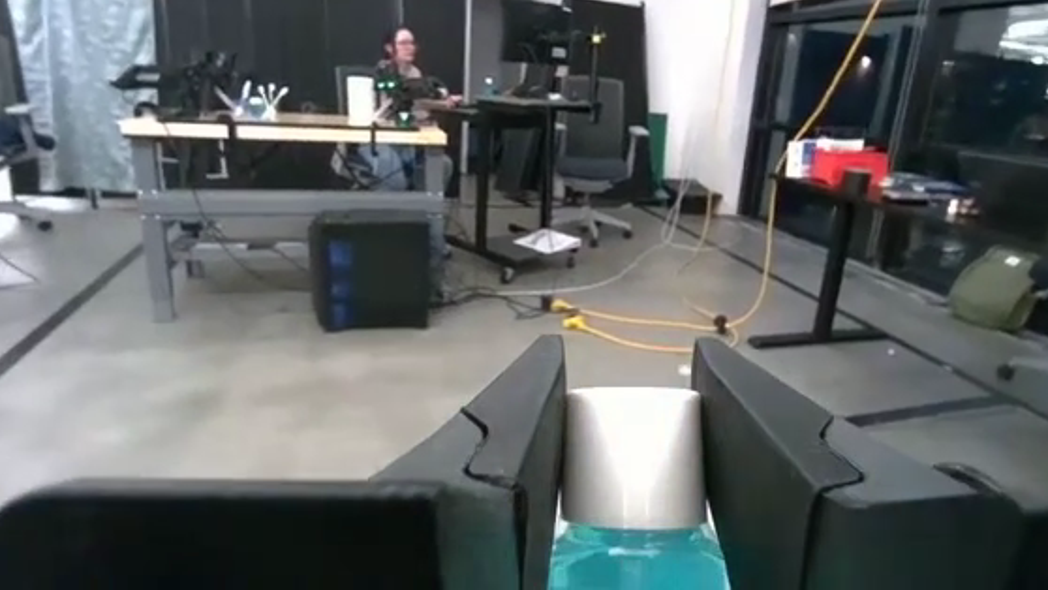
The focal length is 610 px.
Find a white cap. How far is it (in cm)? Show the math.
Location: (631, 451)
Edge pixels: (633, 388), (633, 528)
Size in pixels = 528 − 388 = 140 px
Actual size ≈ 1.9 cm
Depth = focal length × actual size ÷ size in pixels = 610 × 1.9 ÷ 140 = 8.3 cm
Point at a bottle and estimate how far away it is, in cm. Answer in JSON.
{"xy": [635, 543], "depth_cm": 8.5}
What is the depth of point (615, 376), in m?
2.347
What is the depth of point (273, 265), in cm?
325.8
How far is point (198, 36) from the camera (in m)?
3.850
